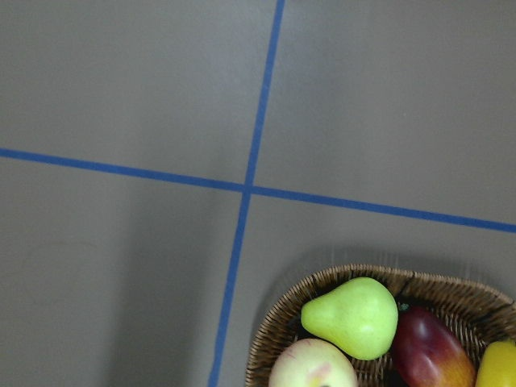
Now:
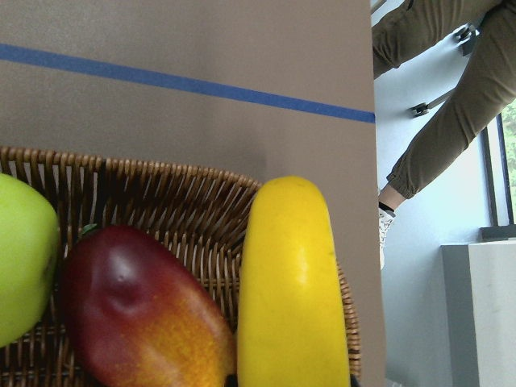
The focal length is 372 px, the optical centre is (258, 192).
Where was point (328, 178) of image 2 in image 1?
out of view
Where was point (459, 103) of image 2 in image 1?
out of view
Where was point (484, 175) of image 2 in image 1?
out of view
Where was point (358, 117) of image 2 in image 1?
out of view
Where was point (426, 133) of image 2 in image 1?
out of view
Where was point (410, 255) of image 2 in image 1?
out of view
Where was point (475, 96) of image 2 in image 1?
out of view
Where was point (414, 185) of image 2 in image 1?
out of view
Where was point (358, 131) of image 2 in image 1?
out of view
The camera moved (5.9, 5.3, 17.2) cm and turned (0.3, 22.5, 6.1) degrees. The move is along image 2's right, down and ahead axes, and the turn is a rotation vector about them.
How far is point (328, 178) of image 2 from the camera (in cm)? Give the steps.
In image 1: out of view, so can't triangulate
Depth ~ 30.1 cm
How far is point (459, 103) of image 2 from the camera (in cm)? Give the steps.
In image 1: out of view, so can't triangulate
Depth ~ 109.4 cm
